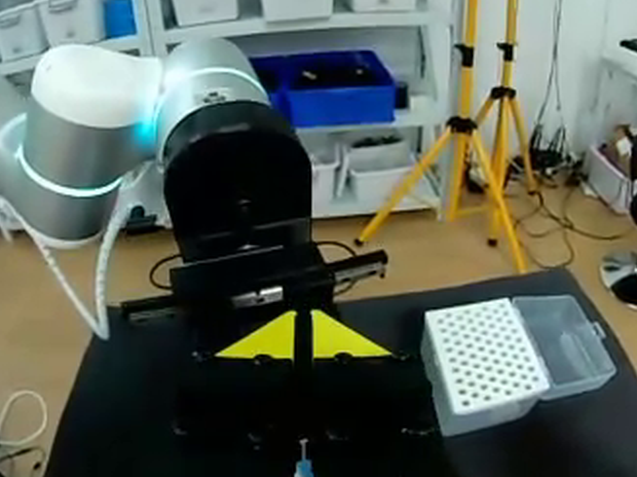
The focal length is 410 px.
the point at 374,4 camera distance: 1.29 m.
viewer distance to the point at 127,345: 0.48 m.
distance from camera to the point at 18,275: 1.66 m.
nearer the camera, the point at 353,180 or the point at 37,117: The point at 37,117.
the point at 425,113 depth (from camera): 1.60 m.
